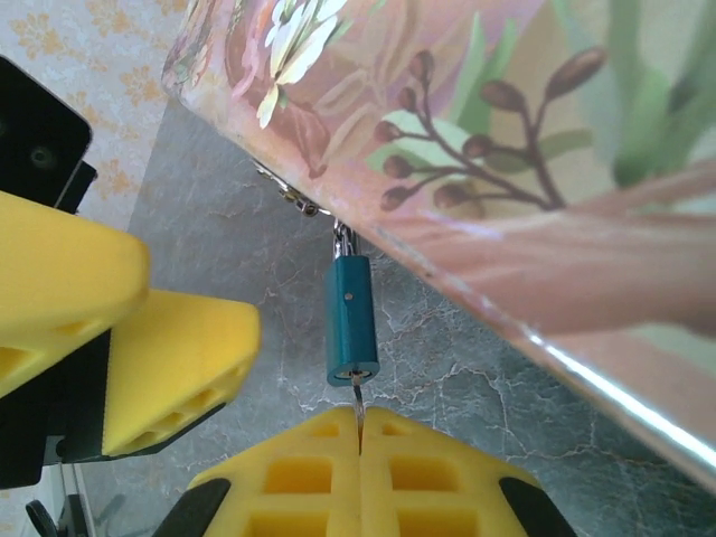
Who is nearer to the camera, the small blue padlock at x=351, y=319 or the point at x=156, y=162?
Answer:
the small blue padlock at x=351, y=319
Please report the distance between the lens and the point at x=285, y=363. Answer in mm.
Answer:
about 212 mm
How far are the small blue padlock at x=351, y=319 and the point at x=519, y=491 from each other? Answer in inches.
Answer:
about 1.7 in
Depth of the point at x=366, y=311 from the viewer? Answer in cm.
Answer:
about 9.3 cm
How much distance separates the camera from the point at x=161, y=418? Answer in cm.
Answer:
about 13.4 cm
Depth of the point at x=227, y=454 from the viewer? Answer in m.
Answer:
about 0.233 m
